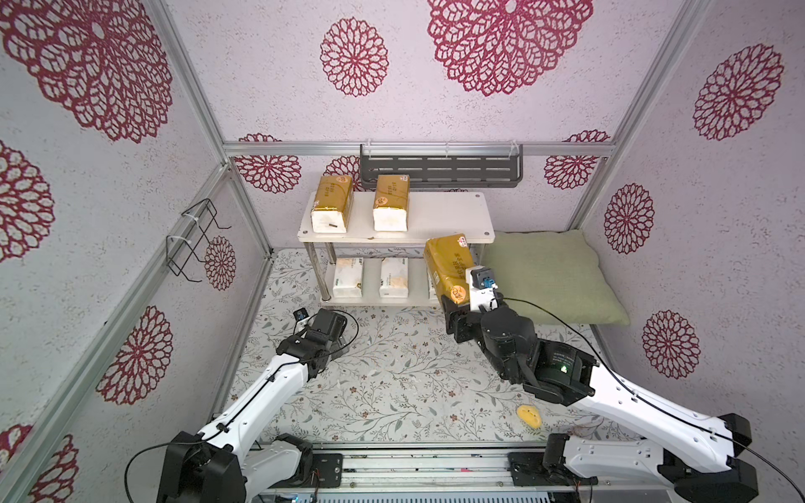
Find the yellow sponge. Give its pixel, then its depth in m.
(532, 416), 0.817 m
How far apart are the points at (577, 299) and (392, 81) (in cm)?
81.4
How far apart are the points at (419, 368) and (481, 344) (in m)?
0.433
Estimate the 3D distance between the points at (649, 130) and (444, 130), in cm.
55.7
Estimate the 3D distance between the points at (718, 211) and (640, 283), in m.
0.275
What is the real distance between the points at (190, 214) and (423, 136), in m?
0.678
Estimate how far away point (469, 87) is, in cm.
84.3
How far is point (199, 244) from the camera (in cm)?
80.9
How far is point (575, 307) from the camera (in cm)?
93.6
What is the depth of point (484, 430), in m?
0.819
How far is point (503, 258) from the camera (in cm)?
108.0
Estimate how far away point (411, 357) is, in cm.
95.0
